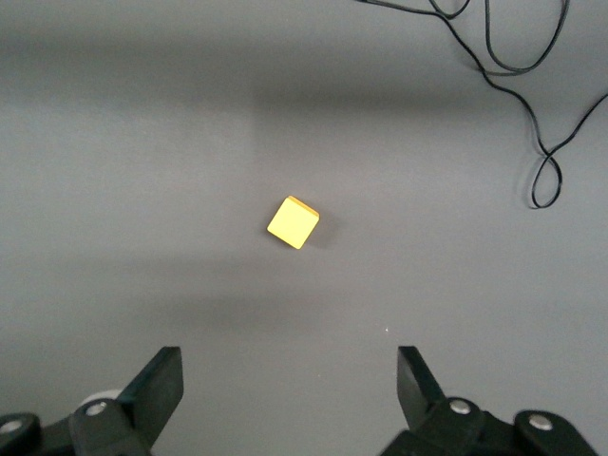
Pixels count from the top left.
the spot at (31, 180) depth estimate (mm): 531
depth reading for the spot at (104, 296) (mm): 554
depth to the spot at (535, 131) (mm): 495
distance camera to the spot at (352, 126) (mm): 503
